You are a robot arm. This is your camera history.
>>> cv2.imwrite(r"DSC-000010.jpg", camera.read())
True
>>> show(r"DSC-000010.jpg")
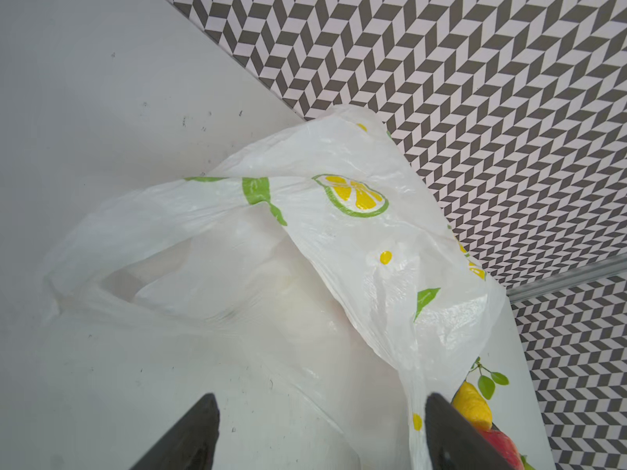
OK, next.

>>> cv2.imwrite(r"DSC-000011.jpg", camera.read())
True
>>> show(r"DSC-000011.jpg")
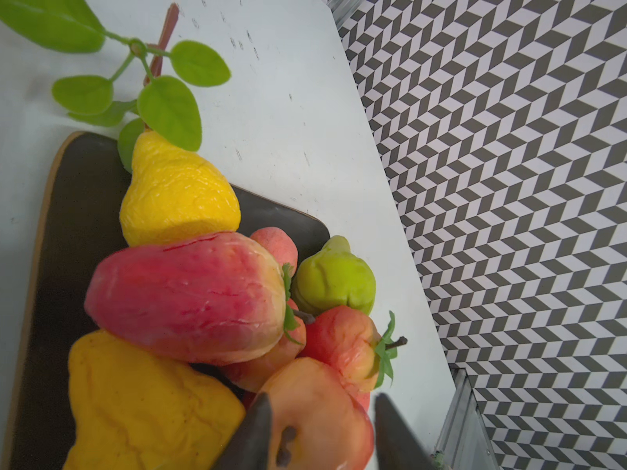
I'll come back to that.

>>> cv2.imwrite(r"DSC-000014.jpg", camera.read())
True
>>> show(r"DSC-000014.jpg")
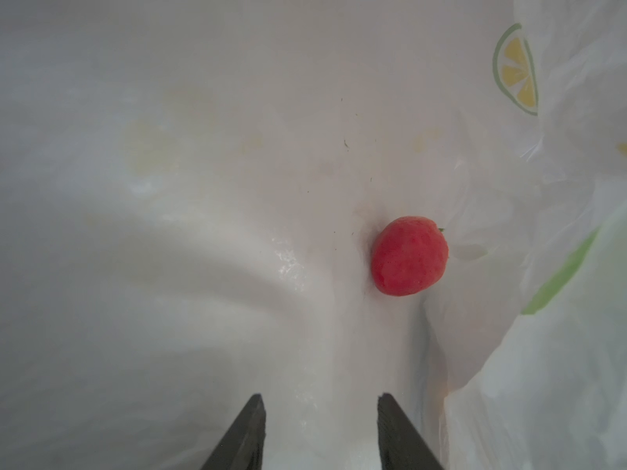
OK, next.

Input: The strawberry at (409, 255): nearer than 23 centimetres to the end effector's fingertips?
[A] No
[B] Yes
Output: B
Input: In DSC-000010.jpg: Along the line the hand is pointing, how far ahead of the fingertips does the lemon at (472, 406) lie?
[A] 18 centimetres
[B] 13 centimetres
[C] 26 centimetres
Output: A
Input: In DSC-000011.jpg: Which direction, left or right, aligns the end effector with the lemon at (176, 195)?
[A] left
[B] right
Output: A
